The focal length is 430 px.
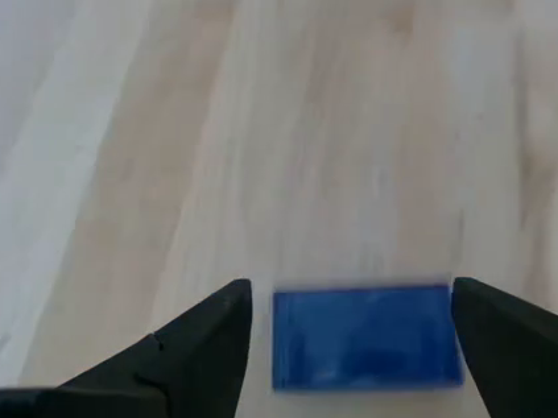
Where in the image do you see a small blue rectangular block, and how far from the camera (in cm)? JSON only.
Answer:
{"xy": [367, 335], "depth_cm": 13.9}

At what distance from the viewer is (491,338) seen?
3.27 inches

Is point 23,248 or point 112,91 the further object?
point 112,91

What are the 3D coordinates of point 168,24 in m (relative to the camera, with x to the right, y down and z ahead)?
(-0.058, -0.097, 0.231)

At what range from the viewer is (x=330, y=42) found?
0.679 ft

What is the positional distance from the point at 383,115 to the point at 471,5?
7.5 centimetres

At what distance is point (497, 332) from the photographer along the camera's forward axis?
0.265ft

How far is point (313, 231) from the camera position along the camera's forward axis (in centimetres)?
17.3

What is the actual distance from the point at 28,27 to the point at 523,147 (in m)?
0.26

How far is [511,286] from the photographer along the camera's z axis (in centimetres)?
15.0

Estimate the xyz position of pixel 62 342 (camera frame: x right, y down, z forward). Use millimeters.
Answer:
(-86, 53, 175)

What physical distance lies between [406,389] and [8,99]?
0.773 feet

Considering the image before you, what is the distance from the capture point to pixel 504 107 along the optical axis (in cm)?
17.7

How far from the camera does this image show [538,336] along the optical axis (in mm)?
68

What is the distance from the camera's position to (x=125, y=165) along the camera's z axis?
20.2 centimetres

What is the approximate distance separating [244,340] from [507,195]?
0.12 meters

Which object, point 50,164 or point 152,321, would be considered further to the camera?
point 50,164

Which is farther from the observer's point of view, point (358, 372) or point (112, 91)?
point (112, 91)
